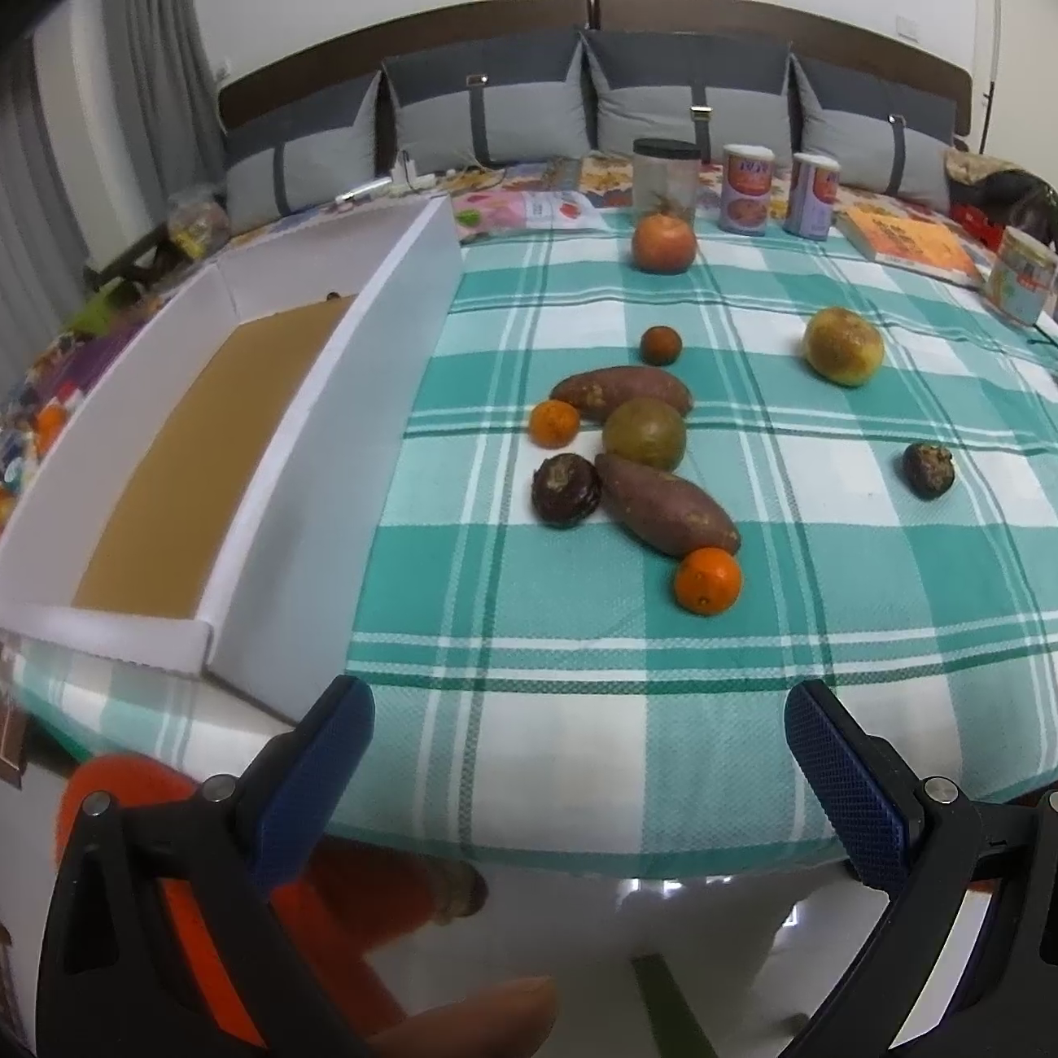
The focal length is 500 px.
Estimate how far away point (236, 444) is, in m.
0.346
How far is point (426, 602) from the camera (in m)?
0.259
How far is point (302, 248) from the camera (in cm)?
42.8
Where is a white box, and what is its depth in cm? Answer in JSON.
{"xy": [282, 424], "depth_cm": 20.0}
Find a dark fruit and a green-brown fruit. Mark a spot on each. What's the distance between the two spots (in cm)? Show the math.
Dark fruit: at (565, 491), depth ≈ 27.0 cm
Green-brown fruit: at (644, 434), depth ≈ 26.8 cm
Offset in the image plane ≈ 5.3 cm
Depth offset = 27.0 - 26.8 = 0.2 cm
Total distance = √(offset in the image plane² + depth offset²) = √(5.3² + 0.2²) = 5.3 cm
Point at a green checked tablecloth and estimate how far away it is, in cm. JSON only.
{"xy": [583, 636], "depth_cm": 24.4}
